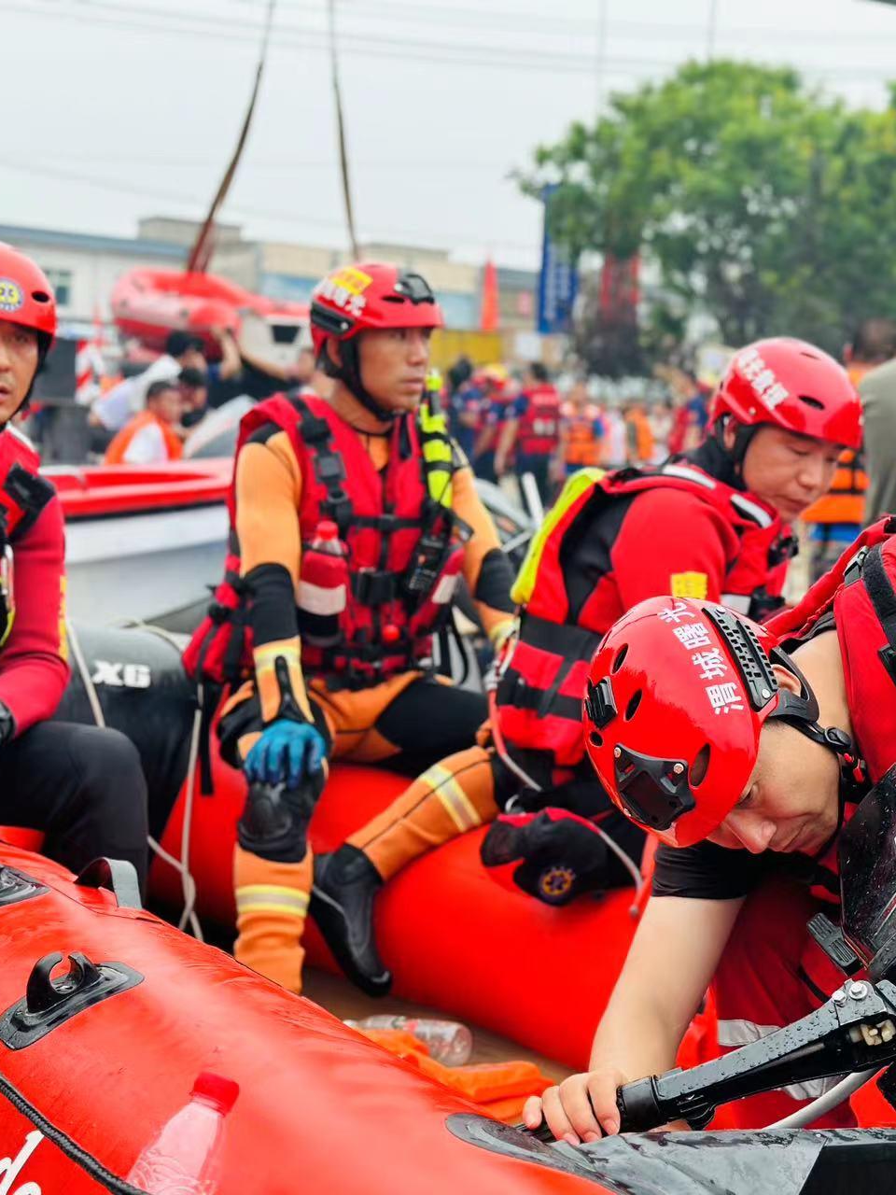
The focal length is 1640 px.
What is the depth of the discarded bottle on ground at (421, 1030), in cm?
409.0
